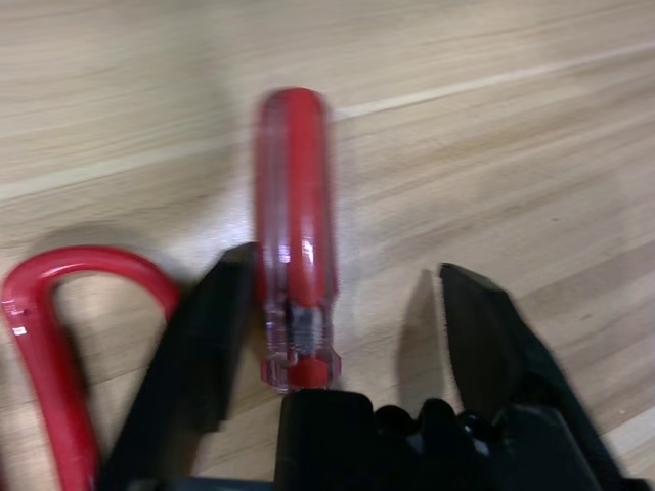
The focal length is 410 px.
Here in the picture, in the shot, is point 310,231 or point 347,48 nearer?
point 310,231

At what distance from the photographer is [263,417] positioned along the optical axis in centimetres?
11.8

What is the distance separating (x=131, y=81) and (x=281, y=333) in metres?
0.09

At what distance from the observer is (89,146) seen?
121 millimetres

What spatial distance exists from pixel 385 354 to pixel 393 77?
95 mm

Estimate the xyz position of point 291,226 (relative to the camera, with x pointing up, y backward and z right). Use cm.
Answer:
(0.6, -10.9, -0.9)

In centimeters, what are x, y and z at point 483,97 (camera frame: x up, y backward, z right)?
(5.5, -14.6, 5.8)

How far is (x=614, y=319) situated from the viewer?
14.0 centimetres

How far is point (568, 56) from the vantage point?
0.15 meters

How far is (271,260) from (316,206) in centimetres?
1.9

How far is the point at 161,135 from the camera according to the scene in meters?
0.12

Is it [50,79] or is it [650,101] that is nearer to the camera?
[50,79]

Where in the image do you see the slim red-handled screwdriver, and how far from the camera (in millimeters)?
(295, 204), 109 millimeters

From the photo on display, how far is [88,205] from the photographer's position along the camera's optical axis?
0.12 metres

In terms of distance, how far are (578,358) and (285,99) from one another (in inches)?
5.01

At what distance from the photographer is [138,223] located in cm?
12.0

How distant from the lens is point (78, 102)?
0.403 feet
